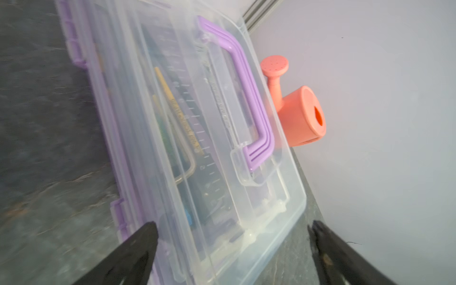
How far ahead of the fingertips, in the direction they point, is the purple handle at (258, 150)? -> 5.8 cm
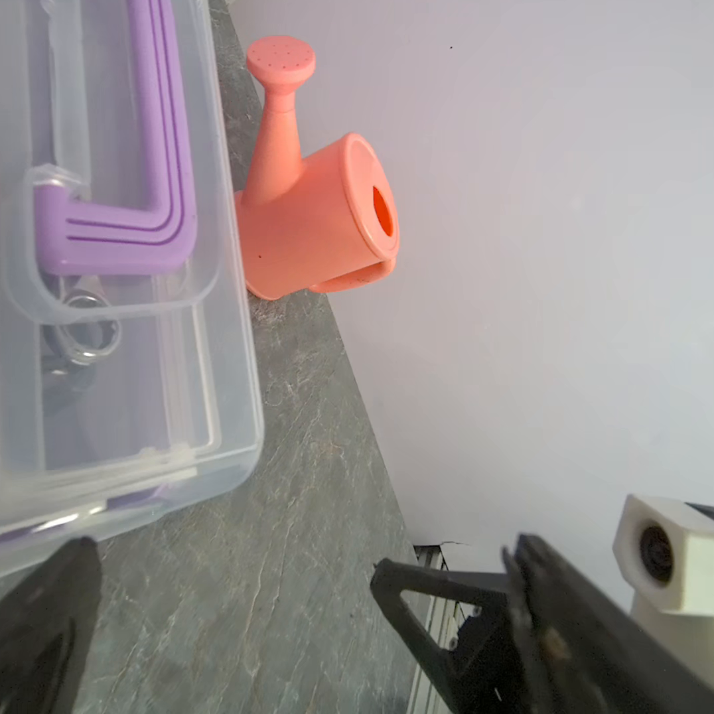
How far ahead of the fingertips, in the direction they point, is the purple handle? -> 6.1 cm
